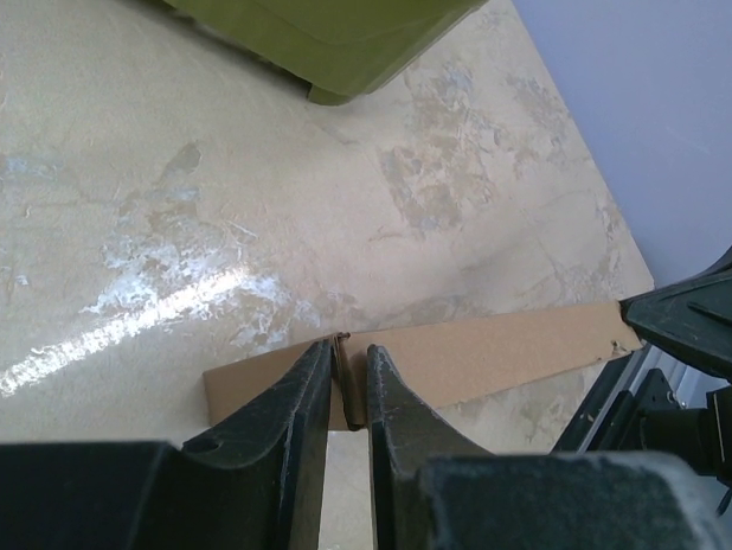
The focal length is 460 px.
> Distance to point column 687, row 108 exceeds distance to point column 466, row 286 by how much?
roughly 18.0 cm
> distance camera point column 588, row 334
roughly 23.1 cm
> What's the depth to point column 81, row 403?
roughly 21.2 cm
